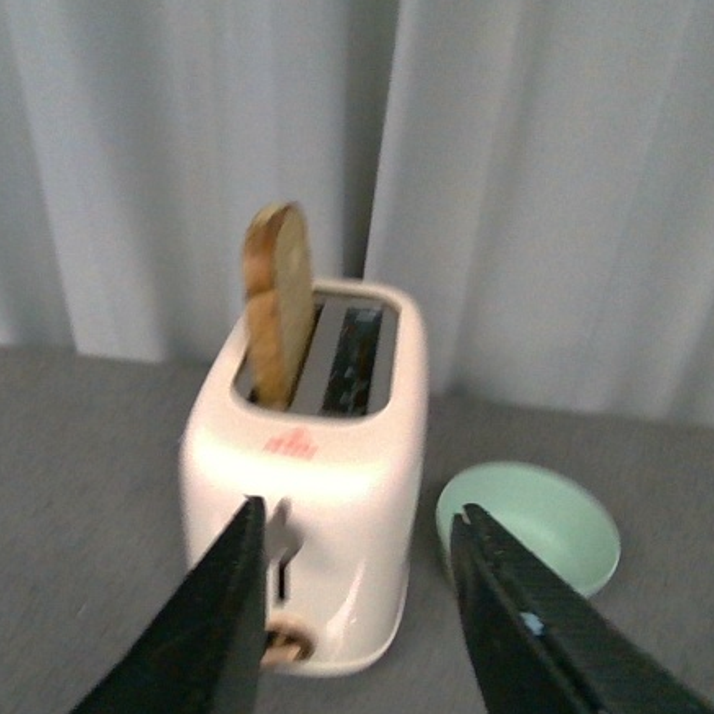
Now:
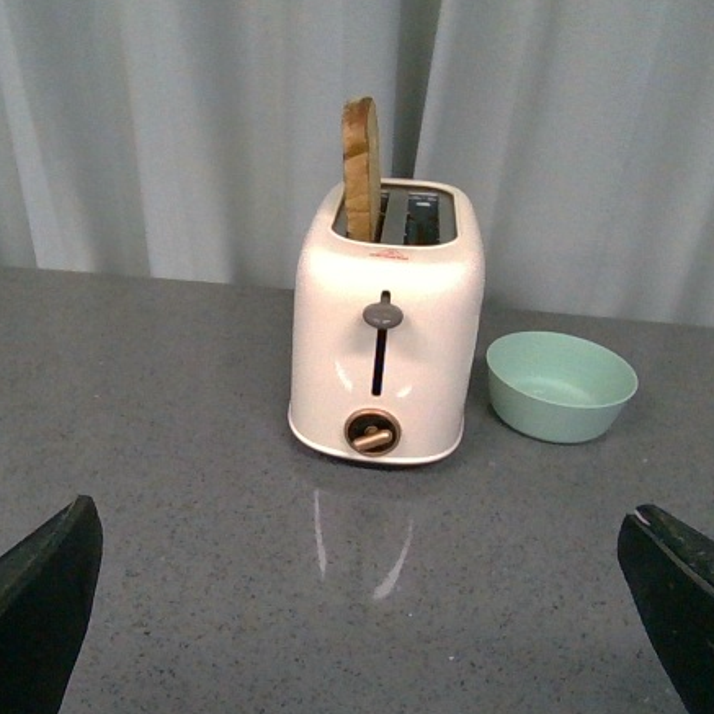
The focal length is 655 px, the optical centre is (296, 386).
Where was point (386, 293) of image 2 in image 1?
[285, 502]
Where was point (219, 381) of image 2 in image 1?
[126, 517]
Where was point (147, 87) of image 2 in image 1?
[51, 149]
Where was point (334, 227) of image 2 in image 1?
[234, 386]
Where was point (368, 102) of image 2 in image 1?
[281, 216]
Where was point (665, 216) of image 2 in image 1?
[662, 307]
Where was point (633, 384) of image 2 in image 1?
[614, 558]
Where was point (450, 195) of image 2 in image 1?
[395, 310]
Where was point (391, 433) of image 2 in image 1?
[302, 646]
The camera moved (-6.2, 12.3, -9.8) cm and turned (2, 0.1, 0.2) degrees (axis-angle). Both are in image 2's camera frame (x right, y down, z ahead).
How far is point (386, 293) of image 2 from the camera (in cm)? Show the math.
In image 1: (285, 502)
Lens distortion: small
Without the rotation = (285, 502) rotated by (-2, -0.1, -0.2) degrees = (284, 526)
Disparity in y = 526 - 293 = 233 px
Pixels from centre = 526 - 386 = 140 px
Depth = (focal length * move down - pixels from centre * move ahead) / disparity = (655 * 12.3 - 140 * (-9.8)) / 233 = (8056.5 - (-1372)) / 233 = 9428.5 / 233 = 40.5 cm
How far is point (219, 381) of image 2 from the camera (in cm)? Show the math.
In image 1: (126, 517)
Lens distortion: small
Without the rotation = (126, 517) rotated by (-2, -0.1, -0.2) degrees = (124, 542)
Disparity in y = 542 - 381 = 161 px
Pixels from centre = 542 - 386 = 156 px
Depth = (focal length * move down - pixels from centre * move ahead) / disparity = (655 * 12.3 - 156 * (-9.8)) / 161 = (8056.5 - (-1528.8)) / 161 = 9585.3 / 161 = 59.5 cm
